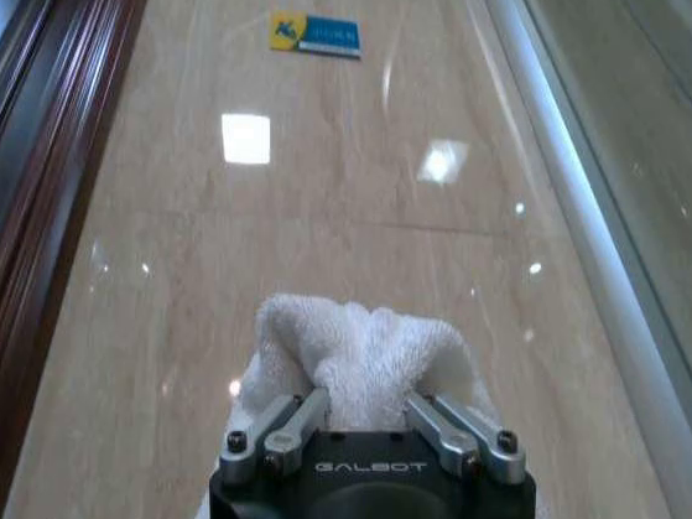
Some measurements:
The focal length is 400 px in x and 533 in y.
Looking at this photo, what's the depth of point <34, 413> in millimetres? No need to be exact. 280 mm
What is the direct line distance between point <359, 148> and point <479, 314> in millimetres? No need to be exact. 187 mm
What's the camera's distance to the towel at <358, 361> in millimetres? No need to be exact. 181 mm
Tell me the distance from the viewpoint to point <479, 314>. Measure in millimetres. No need to be exact. 379 mm
How much distance lies between point <378, 367> and the towel at <358, 361>, point to point in millimetres? No need to be exact. 10 mm
